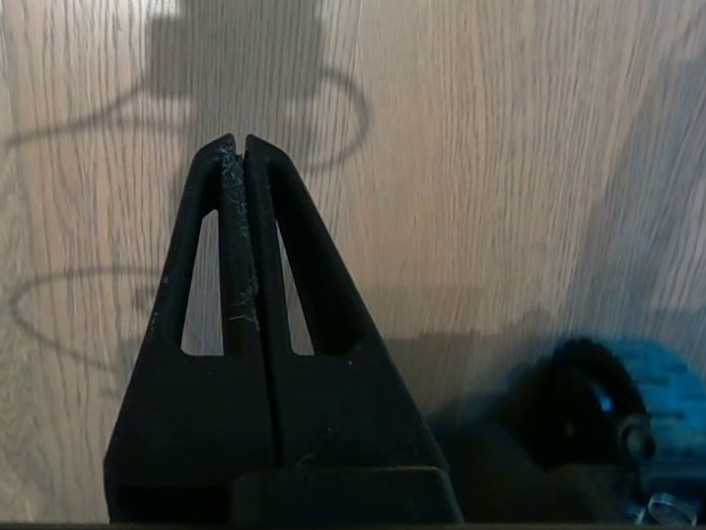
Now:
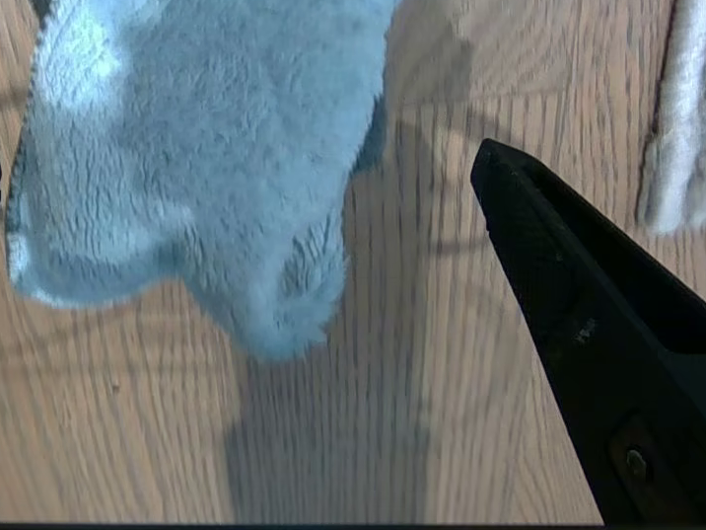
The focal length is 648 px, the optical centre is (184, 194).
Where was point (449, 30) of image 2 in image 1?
out of view
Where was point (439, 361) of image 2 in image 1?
[311, 25]
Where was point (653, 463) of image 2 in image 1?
on the gripper
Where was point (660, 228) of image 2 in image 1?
out of view
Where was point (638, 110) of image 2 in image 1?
out of view
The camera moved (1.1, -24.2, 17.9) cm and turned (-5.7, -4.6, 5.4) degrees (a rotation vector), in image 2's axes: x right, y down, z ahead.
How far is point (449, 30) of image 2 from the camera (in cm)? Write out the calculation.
In image 1: out of view, so can't triangulate
Depth ~ 19.6 cm
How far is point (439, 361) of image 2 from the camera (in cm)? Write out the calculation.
In image 1: (311, 25)
Lens distortion: small
With the camera's turn undone = (311, 25) rotated by (5.7, 4.6, -5.4) degrees = (351, -64)
Disparity in y = -64 - 361 = -425 px
Pixels from centre = -64 - 194 = -258 px
Depth = (focal length * move down - pixels from centre * move ahead) / disparity = (648 * (-24.2) - (-258) * 17.9) / (-425) = (-15681.6 - (-4618.2)) / (-425) = -11063.4 / (-425) = 26.0 cm
